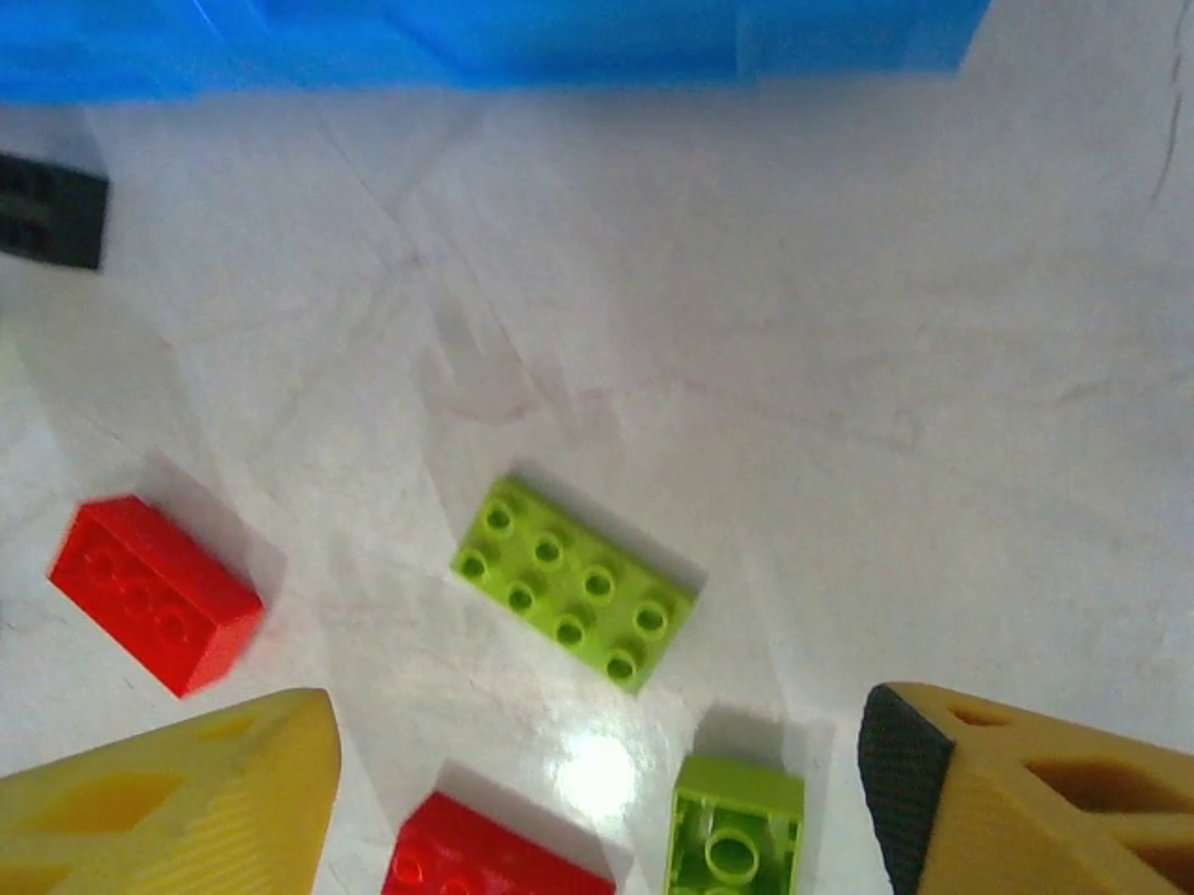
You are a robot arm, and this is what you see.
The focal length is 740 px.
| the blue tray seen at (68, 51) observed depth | 18.7 centimeters |
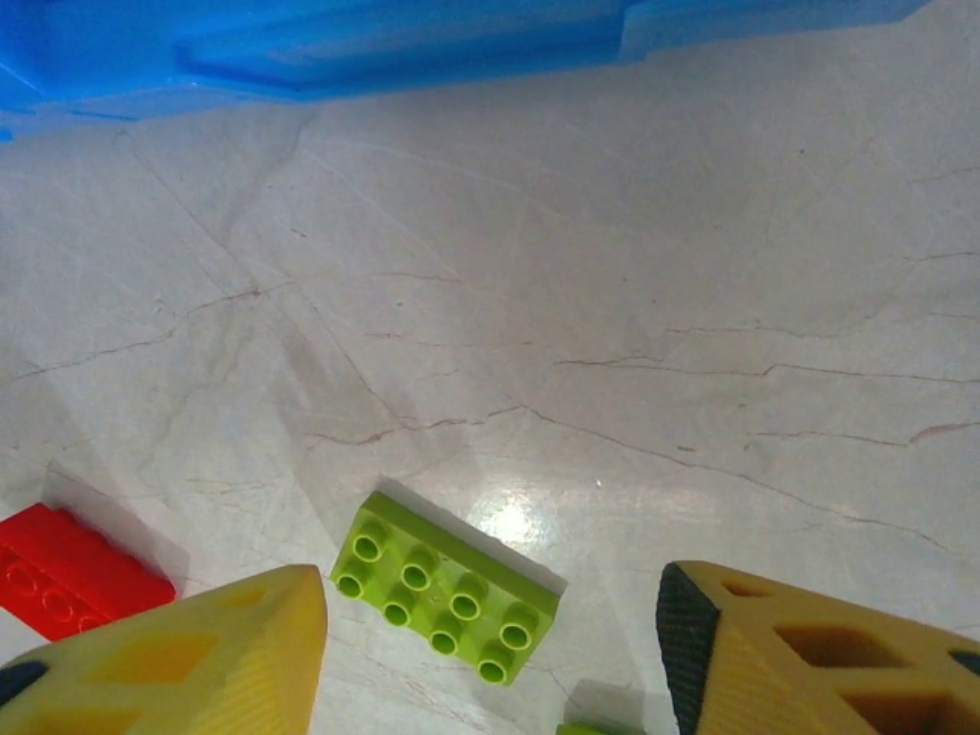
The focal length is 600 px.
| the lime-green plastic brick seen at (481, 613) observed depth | 17.1 centimeters |
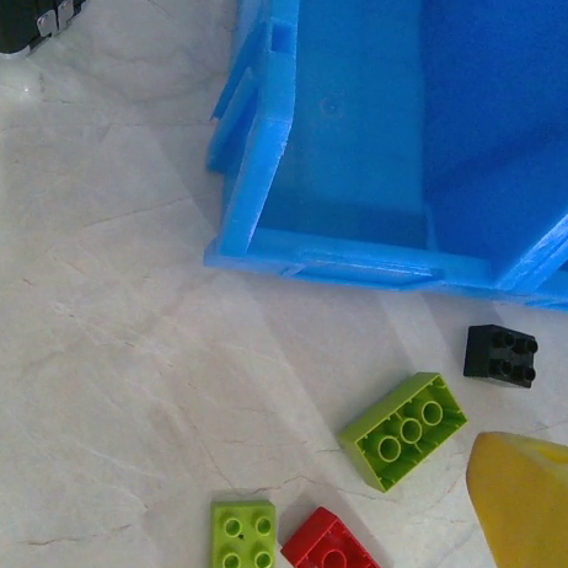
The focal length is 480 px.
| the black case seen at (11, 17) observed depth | 21.4 centimeters |
